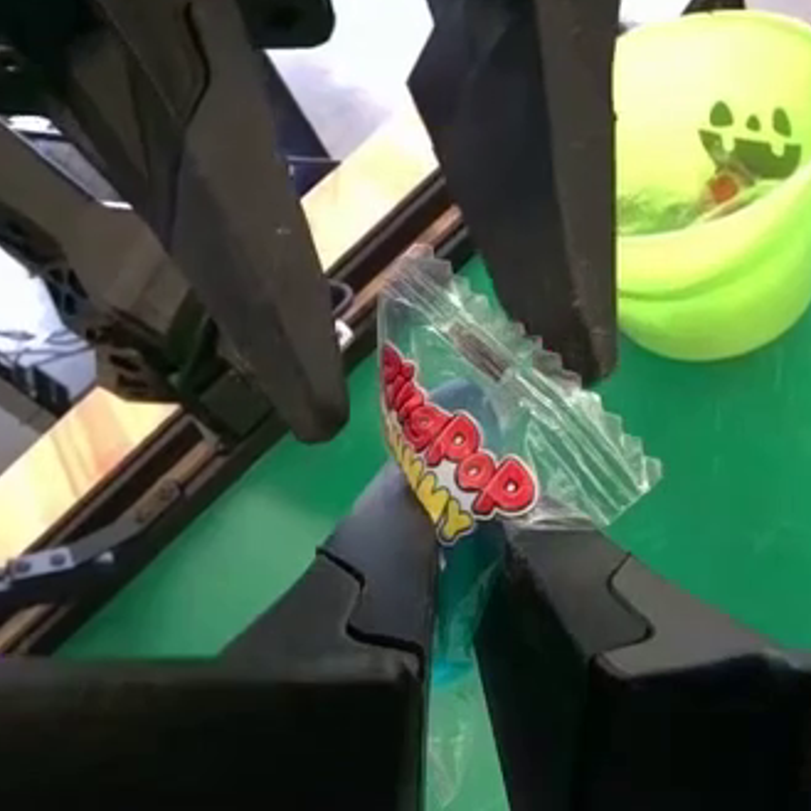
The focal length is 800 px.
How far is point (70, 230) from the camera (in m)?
0.398
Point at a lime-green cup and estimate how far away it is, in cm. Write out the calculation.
Pixel: (730, 80)
Edge pixels: (734, 13), (734, 353)
Size in the image = 353 - 13 = 340 px
True size ≈ 16.4 cm
Depth = focal length · true size / size in the image = 800 · 16.4 / 340 = 38.6 cm
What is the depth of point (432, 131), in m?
0.138
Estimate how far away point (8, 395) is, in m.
1.570
